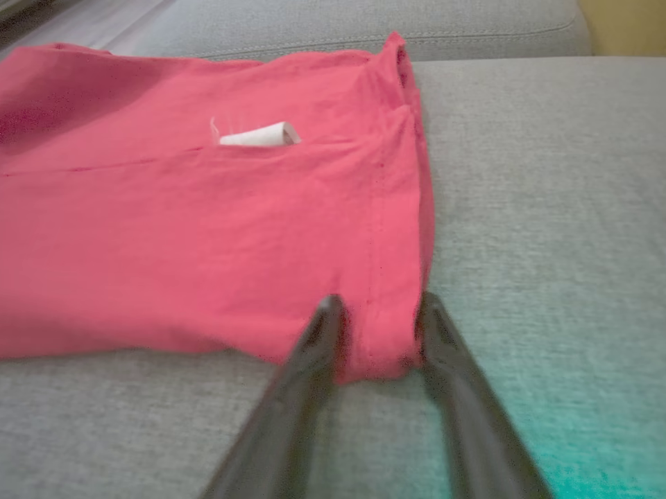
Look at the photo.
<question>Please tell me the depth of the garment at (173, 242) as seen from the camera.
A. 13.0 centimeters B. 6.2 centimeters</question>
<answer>A.</answer>
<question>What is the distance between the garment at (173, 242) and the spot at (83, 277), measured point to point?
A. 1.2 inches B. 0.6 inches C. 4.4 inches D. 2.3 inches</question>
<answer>A.</answer>
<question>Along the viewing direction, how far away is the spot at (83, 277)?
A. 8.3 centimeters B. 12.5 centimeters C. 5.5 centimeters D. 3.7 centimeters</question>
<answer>B.</answer>
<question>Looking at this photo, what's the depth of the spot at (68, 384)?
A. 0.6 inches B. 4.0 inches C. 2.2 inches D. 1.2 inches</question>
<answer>B.</answer>
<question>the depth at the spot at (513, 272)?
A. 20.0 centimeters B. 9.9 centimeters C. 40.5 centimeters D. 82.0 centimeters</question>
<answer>B.</answer>
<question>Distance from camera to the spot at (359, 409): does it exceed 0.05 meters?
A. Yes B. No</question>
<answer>A.</answer>
